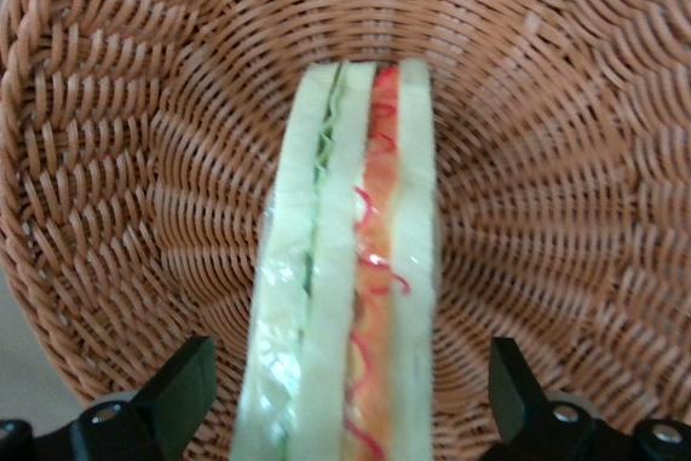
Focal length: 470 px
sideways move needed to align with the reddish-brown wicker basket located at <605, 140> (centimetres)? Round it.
right 10 cm
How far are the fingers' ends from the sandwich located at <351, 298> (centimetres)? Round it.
4 cm
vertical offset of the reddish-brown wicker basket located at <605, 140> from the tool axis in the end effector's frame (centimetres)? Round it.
up 7 cm
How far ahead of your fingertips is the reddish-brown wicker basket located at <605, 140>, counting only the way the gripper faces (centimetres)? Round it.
4 cm
